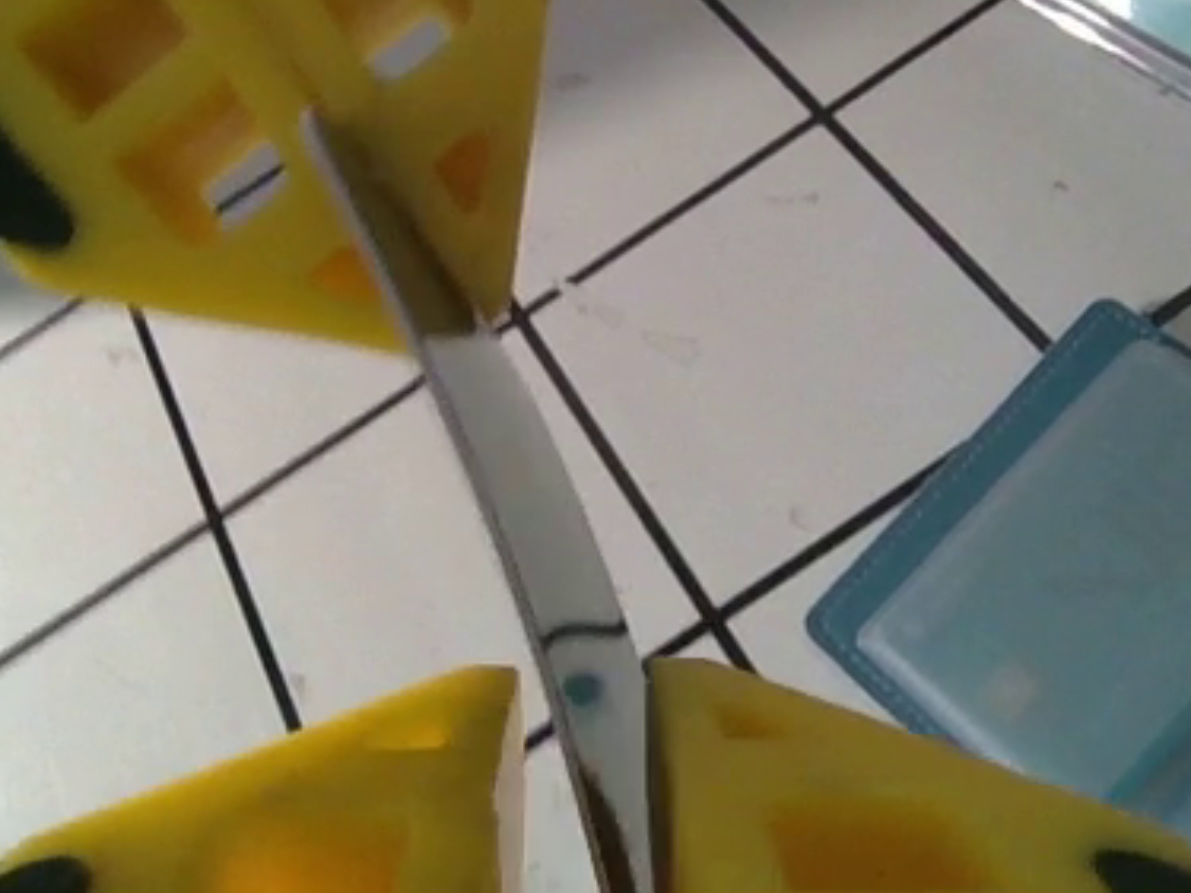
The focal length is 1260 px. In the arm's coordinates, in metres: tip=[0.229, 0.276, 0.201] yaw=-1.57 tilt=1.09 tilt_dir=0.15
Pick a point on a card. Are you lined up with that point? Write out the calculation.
Card: pixel (547, 554)
Spot straight below the gripper: (579, 727)
Gap right in the picture ≈ 0.000 m
Gap up in the picture ≈ 0.012 m
Picture right, in the arm's axes = (cos(yaw), sin(yaw)) = (cos(-1.57), sin(-1.57)) = (0.001, -1.000)
Picture up, in the arm's axes = (-sin(yaw), cos(yaw)) = (1.000, 0.001)
Move = gap right × picture right + gap up × picture up = 0.000 × (0.001, -1.000) + 0.012 × (1.000, 0.001) = (0.012, 0.000) m
New position = tip + move = (0.229, 0.276) + (0.012, 0.000) = (0.241, 0.276) m
Distance to move = √(0.012² + 0.000²) = 0.012 m
Lined up (within 0.02 m)? 0.012 < 0.02, so yes
